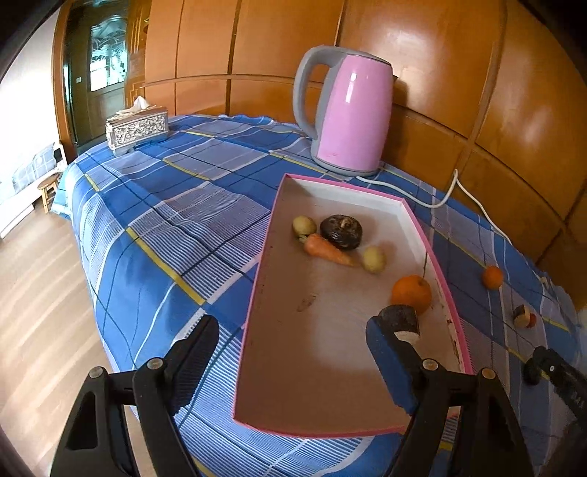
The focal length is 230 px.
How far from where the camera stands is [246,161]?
0.389 m

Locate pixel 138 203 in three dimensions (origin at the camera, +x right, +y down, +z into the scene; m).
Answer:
(-0.218, -0.074, 0.263)

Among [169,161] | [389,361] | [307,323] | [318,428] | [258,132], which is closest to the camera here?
[389,361]

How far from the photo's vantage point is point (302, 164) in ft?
1.301

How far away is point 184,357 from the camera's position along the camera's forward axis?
0.073m

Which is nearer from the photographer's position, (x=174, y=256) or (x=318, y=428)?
(x=318, y=428)

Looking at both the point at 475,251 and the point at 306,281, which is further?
the point at 475,251

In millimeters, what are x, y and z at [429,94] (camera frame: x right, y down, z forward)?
(313, -367, 342)

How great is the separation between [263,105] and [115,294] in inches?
26.06

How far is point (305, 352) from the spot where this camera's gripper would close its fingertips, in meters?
0.049

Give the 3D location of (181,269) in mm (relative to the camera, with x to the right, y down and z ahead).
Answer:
(-104, 13, 197)

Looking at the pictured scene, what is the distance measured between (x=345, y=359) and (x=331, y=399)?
0.035 m

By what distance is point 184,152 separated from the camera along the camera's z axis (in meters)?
0.408

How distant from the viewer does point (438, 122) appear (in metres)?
0.371

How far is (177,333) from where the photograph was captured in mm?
162

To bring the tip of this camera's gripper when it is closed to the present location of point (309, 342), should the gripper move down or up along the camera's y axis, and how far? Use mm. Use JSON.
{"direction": "down", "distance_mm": 32}

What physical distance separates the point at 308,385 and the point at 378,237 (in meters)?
0.199

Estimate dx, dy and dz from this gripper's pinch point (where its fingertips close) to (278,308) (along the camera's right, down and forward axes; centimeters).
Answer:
(-1.1, 0.9, 5.4)

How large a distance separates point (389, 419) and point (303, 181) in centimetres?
29.3

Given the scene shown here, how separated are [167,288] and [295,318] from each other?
0.118 metres

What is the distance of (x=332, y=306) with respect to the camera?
0.629 ft

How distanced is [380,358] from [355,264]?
146 millimetres

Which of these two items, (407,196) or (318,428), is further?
(407,196)

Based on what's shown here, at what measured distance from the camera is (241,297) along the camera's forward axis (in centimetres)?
18.7

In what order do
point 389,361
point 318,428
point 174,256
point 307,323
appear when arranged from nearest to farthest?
point 389,361, point 318,428, point 307,323, point 174,256

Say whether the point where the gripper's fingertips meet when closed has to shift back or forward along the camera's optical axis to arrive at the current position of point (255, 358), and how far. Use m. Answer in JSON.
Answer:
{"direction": "forward", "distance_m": 0.020}

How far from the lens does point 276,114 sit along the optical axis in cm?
59.4
